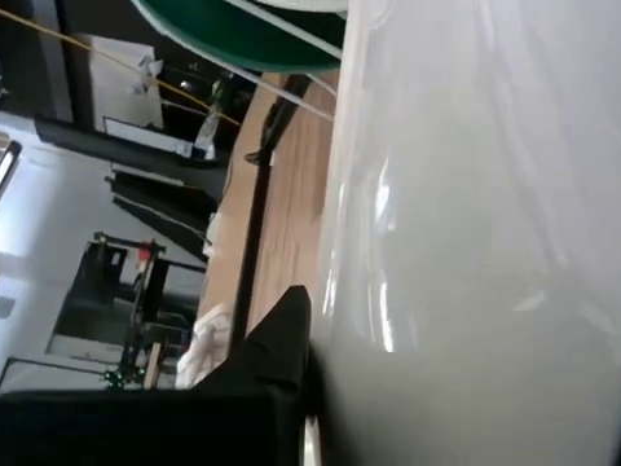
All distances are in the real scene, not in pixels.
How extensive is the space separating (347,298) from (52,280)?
417.2 centimetres

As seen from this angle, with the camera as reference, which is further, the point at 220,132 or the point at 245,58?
the point at 220,132

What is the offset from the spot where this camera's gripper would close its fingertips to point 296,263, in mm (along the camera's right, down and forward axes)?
(-20, 14, 365)

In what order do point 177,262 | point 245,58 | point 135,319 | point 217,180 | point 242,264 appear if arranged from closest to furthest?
1. point 245,58
2. point 242,264
3. point 217,180
4. point 135,319
5. point 177,262

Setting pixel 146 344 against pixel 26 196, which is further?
pixel 26 196

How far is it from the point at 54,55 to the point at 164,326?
2.586m

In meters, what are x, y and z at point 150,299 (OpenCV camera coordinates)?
(-1.281, 0.533, 3.277)

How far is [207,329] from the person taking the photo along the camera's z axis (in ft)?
2.449

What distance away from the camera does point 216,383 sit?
59 mm

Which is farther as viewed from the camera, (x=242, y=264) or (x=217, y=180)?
(x=217, y=180)

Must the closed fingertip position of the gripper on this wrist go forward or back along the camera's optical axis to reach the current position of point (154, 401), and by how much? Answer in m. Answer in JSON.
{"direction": "back", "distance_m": 0.076}

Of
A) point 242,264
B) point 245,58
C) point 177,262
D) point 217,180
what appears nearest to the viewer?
point 245,58

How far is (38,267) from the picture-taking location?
11.670 ft

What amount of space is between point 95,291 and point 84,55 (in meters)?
2.070

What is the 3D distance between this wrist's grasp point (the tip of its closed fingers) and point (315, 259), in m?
0.311

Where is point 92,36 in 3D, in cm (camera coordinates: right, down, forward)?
(-186.1, -167.2, 346.4)

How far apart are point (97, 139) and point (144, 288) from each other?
1.492 metres

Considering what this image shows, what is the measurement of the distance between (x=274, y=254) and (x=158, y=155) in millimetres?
1845

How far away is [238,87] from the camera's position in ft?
7.873

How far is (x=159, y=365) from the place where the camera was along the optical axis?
10.064 ft

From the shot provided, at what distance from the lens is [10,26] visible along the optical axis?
11.108 feet

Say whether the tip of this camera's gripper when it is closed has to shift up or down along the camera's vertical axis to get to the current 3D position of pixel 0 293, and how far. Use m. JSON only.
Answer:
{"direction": "down", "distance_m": 0.488}

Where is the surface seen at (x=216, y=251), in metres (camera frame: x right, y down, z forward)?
(-0.298, 0.059, 1.313)

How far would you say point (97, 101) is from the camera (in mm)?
3842

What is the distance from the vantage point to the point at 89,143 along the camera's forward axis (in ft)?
6.800

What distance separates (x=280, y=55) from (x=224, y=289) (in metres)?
0.735

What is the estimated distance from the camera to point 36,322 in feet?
11.063
